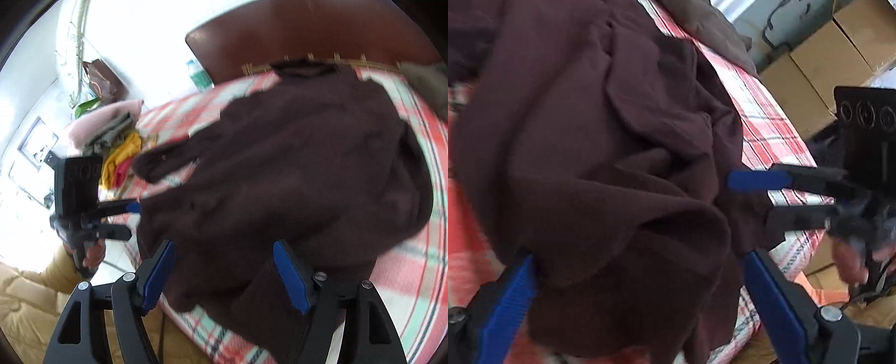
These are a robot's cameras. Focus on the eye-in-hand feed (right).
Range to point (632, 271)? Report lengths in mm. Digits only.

121

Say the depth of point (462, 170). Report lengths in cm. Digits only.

11.8

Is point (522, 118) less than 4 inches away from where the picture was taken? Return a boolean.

false

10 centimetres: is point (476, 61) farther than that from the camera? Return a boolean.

true

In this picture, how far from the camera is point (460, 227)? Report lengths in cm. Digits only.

11.1

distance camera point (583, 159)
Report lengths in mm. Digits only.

164

